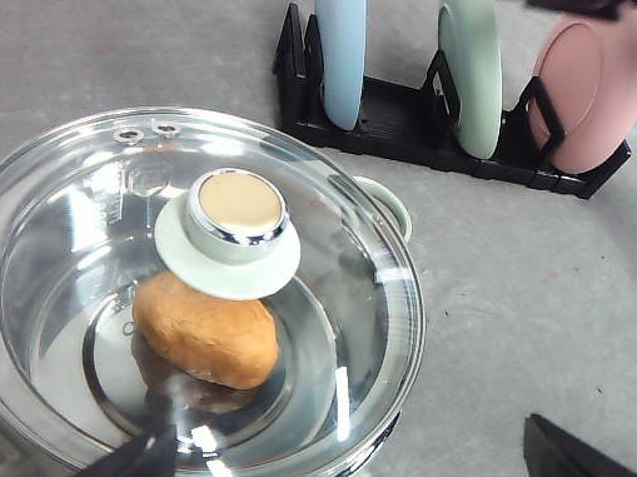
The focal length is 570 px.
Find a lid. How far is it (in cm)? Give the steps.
Position in the image: (63, 233)
Edge pixels: (148, 424), (239, 119)
Size in pixels = √((239 - 148)² + (424 - 119)²) = 318 px
Physical size ≈ 20.4 cm
Distance = focal length × physical size / size in pixels = 570 × 20.4 / 318 = 36.6 cm
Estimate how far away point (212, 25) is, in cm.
66.3
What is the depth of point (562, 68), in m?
0.658
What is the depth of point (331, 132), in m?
0.593
